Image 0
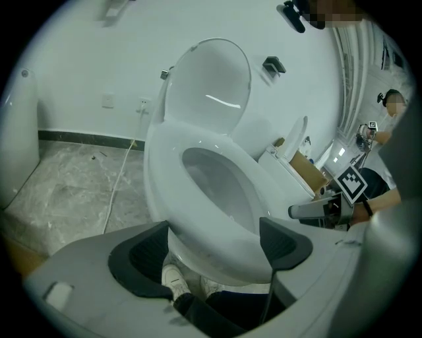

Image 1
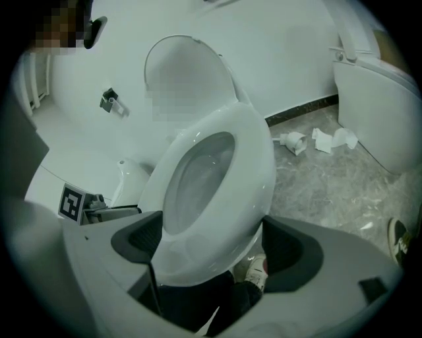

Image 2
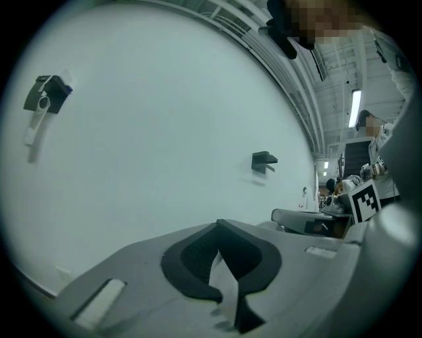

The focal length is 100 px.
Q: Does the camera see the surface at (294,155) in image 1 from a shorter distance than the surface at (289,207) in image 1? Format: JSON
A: {"value": false}
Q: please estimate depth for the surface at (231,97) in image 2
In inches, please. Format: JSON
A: {"value_in": 20.6}
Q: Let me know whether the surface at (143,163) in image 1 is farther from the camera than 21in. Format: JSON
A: {"value": true}
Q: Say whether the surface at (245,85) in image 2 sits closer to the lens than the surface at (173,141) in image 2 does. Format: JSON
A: {"value": false}
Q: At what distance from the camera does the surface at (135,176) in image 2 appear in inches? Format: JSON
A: {"value_in": 10.5}
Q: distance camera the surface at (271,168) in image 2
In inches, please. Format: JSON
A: {"value_in": 22.1}
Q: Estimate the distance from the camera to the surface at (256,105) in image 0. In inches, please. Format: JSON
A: {"value_in": 29.2}
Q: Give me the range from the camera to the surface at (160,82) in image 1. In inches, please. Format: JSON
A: {"value_in": 12.8}
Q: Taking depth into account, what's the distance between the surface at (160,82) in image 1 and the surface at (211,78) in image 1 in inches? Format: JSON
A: {"value_in": 8.9}
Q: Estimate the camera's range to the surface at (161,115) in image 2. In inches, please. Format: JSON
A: {"value_in": 12.4}
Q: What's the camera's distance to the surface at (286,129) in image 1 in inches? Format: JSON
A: {"value_in": 24.6}
